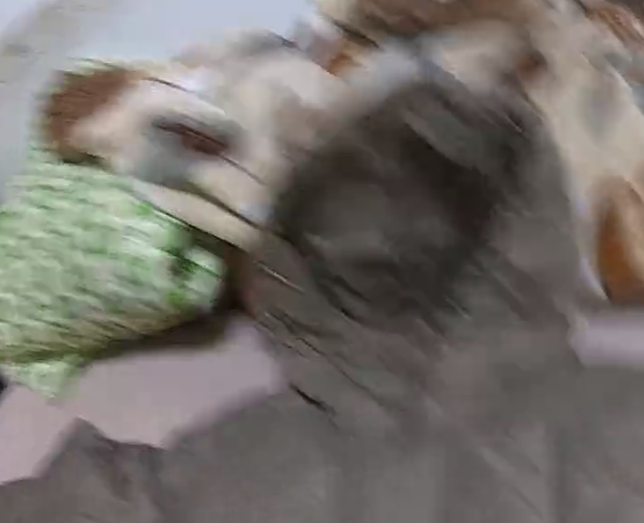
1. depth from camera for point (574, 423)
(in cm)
30.7 cm
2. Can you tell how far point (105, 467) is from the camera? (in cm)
45.5 cm
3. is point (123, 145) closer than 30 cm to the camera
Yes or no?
no
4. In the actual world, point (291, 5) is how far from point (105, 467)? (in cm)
65.0 cm
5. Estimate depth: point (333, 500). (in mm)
349 mm
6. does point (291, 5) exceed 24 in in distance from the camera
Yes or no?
yes
